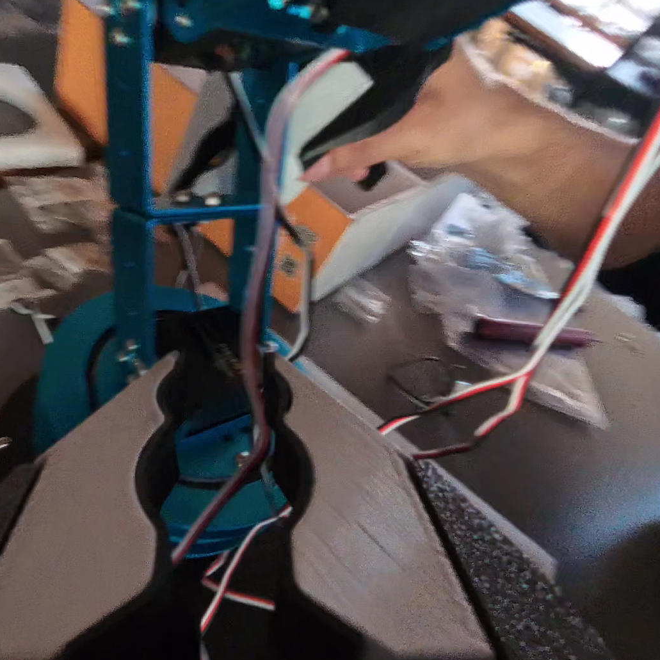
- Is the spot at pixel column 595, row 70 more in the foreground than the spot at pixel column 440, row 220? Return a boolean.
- false
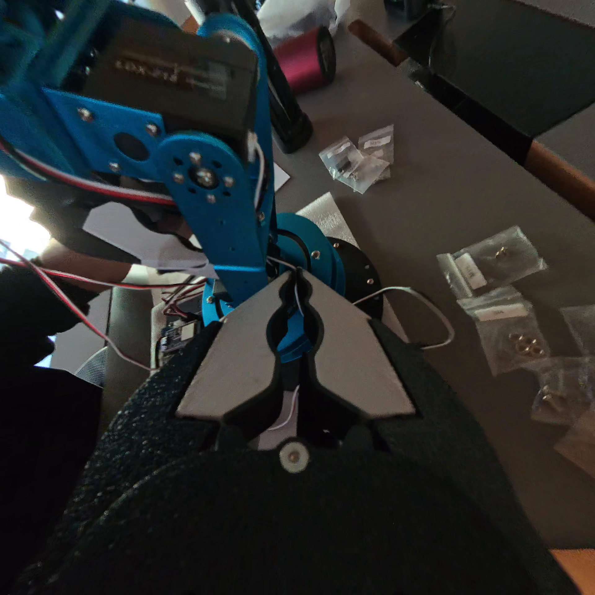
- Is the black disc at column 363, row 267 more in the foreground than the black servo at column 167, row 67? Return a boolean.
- false
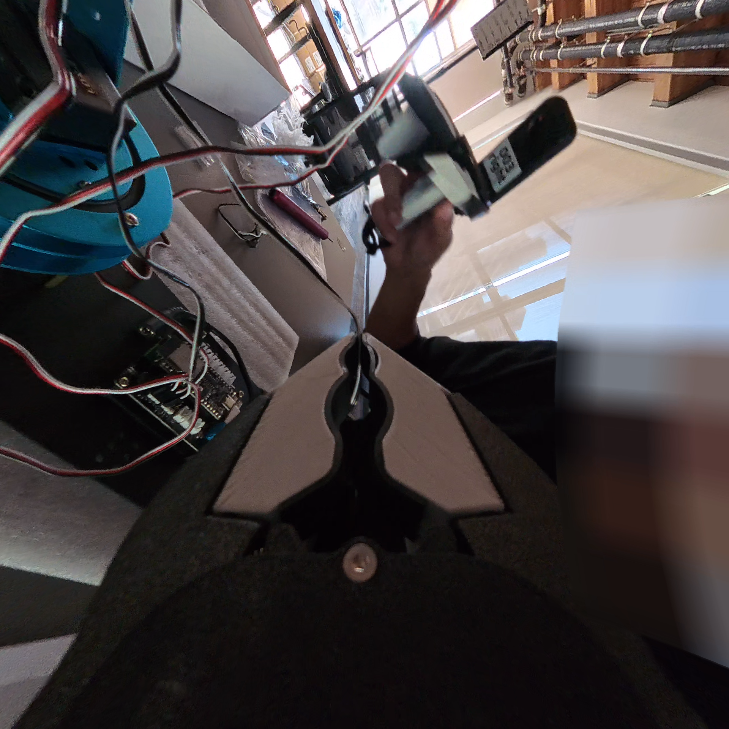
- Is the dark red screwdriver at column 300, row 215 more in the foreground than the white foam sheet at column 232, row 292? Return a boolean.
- false
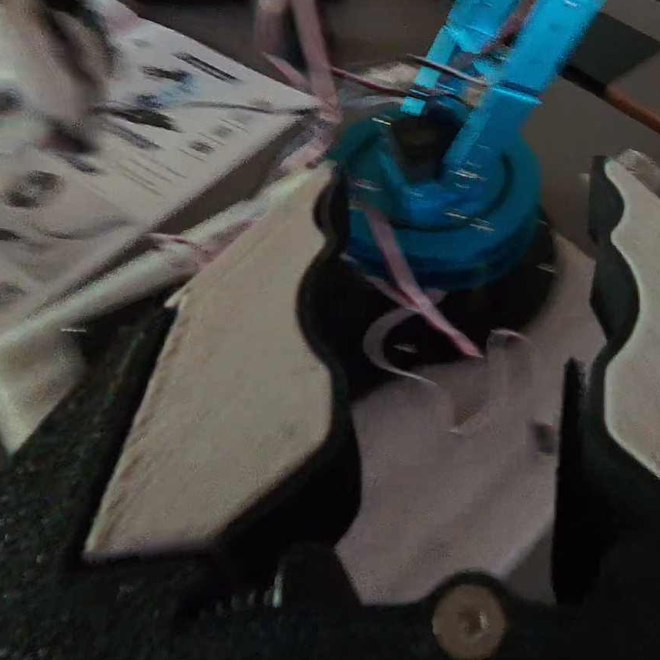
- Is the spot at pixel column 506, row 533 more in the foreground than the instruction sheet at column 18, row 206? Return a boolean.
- true
